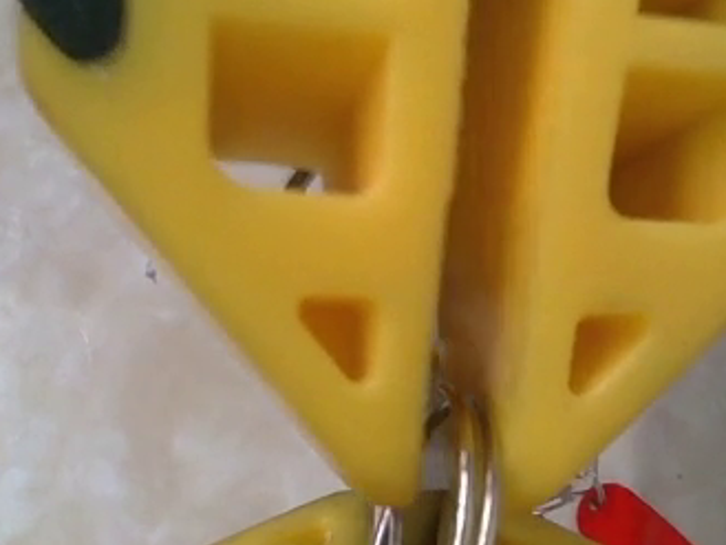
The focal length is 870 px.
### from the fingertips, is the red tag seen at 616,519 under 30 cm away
yes

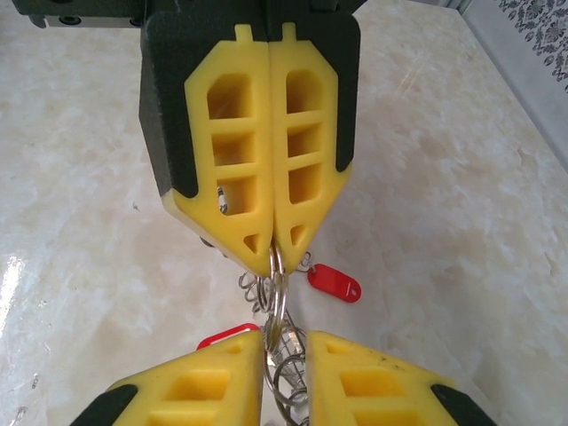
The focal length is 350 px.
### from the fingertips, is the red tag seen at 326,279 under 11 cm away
no

